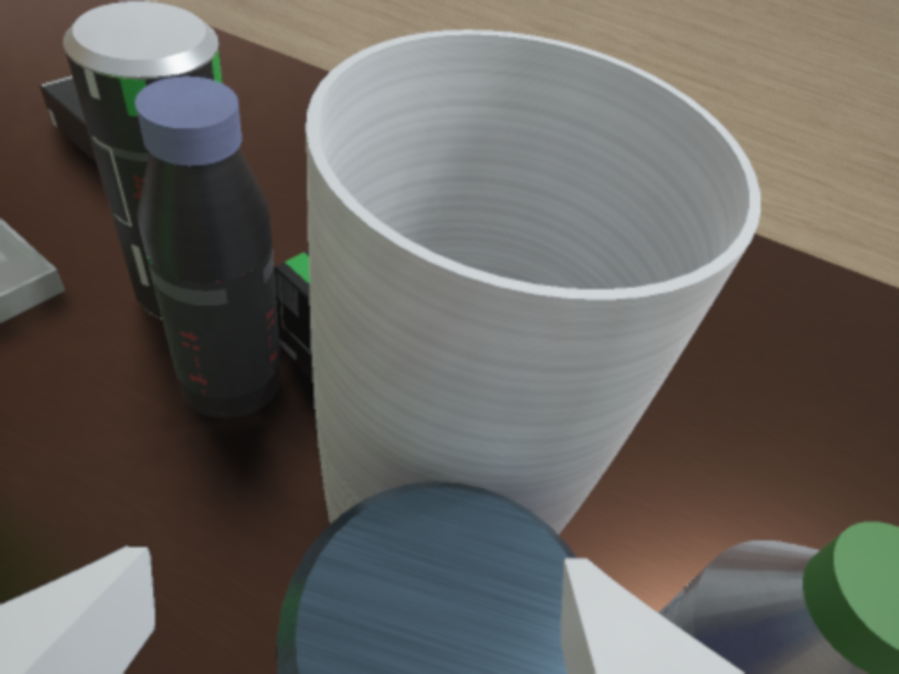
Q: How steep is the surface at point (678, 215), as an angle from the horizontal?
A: Around 90°.
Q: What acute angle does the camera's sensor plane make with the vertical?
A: Around 48°.
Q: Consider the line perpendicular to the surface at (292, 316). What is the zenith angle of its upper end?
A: Around 90°.
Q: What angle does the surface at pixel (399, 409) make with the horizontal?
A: Around 89°.
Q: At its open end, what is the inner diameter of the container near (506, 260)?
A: Around 0.101 meters.
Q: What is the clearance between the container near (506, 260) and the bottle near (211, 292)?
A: Around 0.037 meters.
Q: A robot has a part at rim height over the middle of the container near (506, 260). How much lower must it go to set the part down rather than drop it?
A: Around 0.171 meters.
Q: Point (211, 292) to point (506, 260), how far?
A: Around 0.107 meters.
